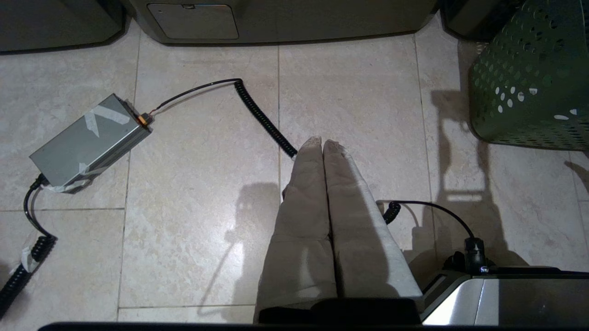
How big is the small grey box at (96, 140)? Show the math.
Physical size ≈ 21.8 cm
Edges: (46, 178), (134, 112)
Apparent size = √((134 − 46)² + (178 − 112)²) = 110 px
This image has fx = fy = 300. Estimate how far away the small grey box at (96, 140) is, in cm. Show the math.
Depth = focal length × physical size / apparent size = 300 × 21.8 / 110 = 59.5 cm
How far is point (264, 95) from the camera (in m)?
0.696
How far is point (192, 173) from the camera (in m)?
0.664
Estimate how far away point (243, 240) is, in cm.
64.1
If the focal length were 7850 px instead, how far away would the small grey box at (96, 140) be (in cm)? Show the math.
Depth = focal length × physical size / apparent size = 7850 × 21.8 / 110 = 1555.7 cm
